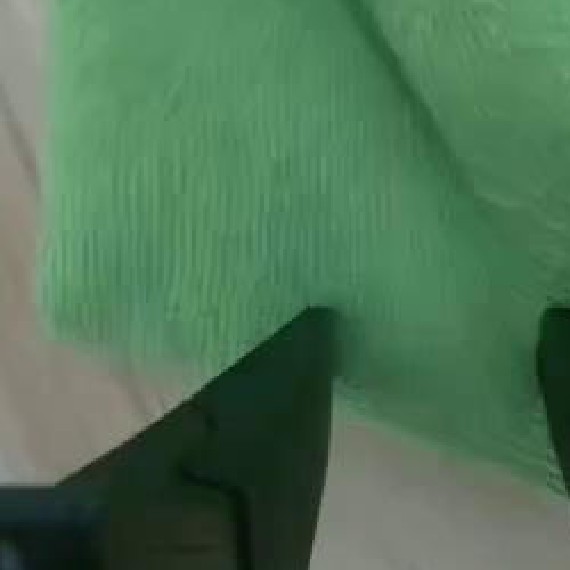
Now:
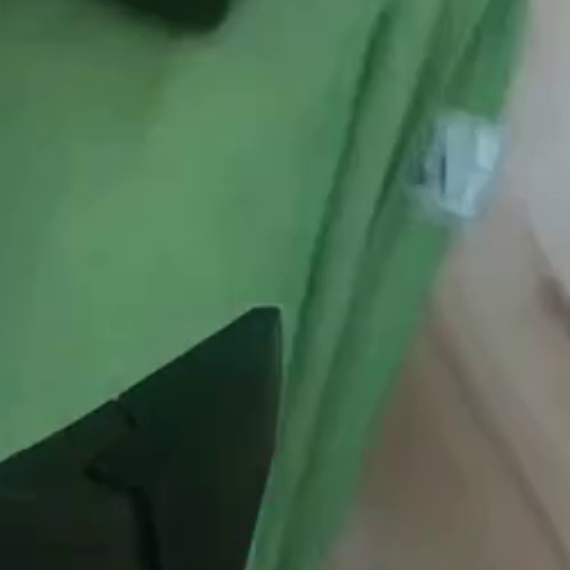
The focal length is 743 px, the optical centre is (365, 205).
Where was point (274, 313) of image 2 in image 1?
on the gripper
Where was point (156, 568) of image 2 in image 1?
on the gripper
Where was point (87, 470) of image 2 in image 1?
on the gripper
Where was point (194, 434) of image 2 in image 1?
on the gripper
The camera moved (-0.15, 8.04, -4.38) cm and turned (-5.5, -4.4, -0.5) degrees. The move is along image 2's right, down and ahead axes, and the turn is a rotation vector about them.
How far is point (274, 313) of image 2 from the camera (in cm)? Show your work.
Match in image 1: it moves with the camera, so can't triangulate
Estimated depth ≈ 10.4 cm
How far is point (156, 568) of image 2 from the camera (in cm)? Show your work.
Match in image 1: it moves with the camera, so can't triangulate
Estimated depth ≈ 6.1 cm
